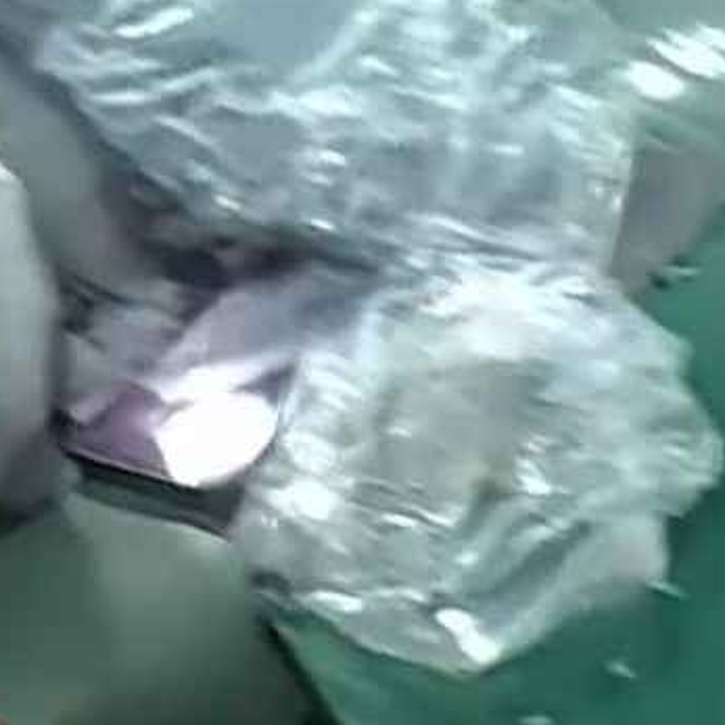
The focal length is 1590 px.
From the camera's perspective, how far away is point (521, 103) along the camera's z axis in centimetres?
78.6

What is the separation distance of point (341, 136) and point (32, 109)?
136 mm

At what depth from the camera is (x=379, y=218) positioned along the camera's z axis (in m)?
0.684

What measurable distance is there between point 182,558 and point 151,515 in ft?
0.076

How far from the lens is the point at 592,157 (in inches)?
29.95

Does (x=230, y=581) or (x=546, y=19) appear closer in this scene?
(x=230, y=581)

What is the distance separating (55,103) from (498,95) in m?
0.213

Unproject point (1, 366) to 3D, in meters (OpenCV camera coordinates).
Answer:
(-0.134, 0.002, 0.607)

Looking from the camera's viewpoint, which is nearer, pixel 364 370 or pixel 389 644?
pixel 389 644

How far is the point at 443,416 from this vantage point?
22.97 inches

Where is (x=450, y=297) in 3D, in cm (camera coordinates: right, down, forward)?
(3.3, -2.4, 60.6)

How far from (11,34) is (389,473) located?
11.75 inches

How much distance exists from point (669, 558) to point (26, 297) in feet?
0.859

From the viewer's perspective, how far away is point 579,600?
51.4 centimetres

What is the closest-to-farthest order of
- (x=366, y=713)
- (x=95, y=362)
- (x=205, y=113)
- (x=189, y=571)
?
(x=366, y=713)
(x=189, y=571)
(x=95, y=362)
(x=205, y=113)

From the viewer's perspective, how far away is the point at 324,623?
532 millimetres

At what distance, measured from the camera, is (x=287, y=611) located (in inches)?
21.28

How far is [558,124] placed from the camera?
786 millimetres

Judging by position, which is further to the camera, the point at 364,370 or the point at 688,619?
the point at 364,370

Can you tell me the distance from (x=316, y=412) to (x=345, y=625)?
96 millimetres

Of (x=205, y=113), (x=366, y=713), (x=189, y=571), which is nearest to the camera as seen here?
(x=366, y=713)

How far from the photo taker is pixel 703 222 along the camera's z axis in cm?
73.1

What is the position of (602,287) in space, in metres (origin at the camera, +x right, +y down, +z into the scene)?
(0.089, -0.028, 0.591)
